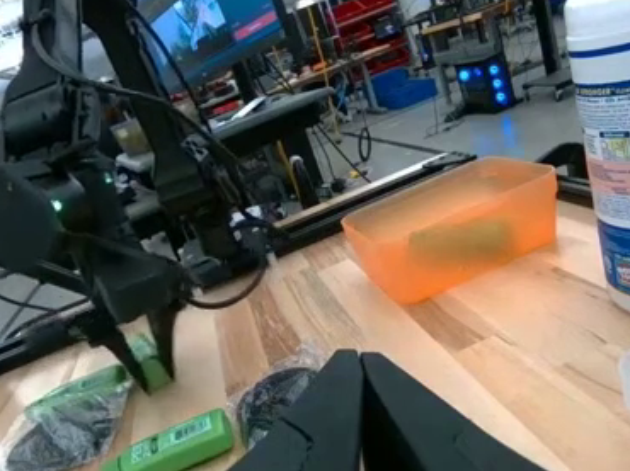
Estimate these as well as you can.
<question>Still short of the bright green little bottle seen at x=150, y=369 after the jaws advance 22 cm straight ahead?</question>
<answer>Yes</answer>
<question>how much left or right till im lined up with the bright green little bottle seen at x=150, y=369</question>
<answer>Left 15.7 cm</answer>
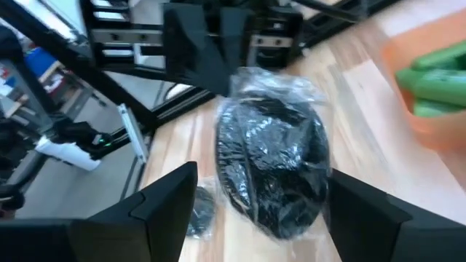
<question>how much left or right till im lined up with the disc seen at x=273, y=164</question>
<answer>Right 0.6 cm</answer>
